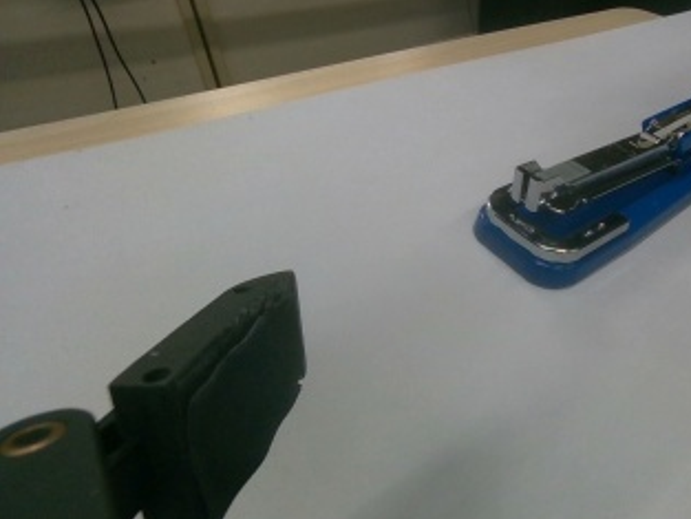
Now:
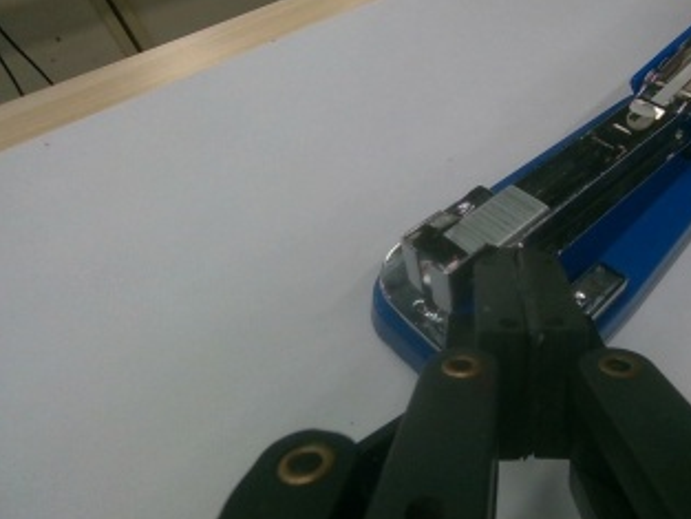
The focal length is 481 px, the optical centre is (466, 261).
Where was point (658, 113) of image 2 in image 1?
[656, 141]
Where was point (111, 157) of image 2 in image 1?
[293, 129]
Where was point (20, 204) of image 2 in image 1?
[238, 146]
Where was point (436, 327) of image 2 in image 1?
[521, 228]
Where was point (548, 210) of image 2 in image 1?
[591, 173]
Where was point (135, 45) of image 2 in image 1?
[214, 76]
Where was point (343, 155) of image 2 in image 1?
[450, 149]
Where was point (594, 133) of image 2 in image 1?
[617, 144]
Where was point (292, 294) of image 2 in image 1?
[422, 214]
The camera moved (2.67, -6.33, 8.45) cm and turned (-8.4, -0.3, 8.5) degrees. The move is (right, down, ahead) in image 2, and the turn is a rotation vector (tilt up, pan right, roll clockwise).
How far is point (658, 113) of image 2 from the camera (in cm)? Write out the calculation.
Match in image 1: (656, 141)
Lens distortion: small
Corrected for the turn = (656, 141) rotated by (8.4, 0.3, -8.5) degrees = (643, 33)
Parallax in y = 33 − 113 = -80 px
Pixels from centre = 33 − 261 = -228 px
Depth = (focal length × move down − pixels from centre × move ahead) ÷ parallax = (481 × (-6.33) − (-228) × 8.45) ÷ (-80) = (-3044.73 − (-1926.6)) ÷ (-80) = -1118.13 ÷ (-80) = 14.0 cm
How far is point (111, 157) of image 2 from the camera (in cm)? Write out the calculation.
Match in image 1: (293, 129)
Lens distortion: small
Corrected for the turn = (293, 129) rotated by (8.4, 0.3, -8.5) degrees = (264, 79)
Parallax in x = 264 − 111 = 153 px
Pixels from centre = 264 − 466 = -202 px
Depth = (focal length × move right − pixels from centre × move ahead) ÷ parallax = (481 × 2.67 − (-202) × 8.45) ÷ 153 = (1284.27 − (-1706.9)) ÷ 153 = 2991.17 ÷ 153 = 19.6 cm
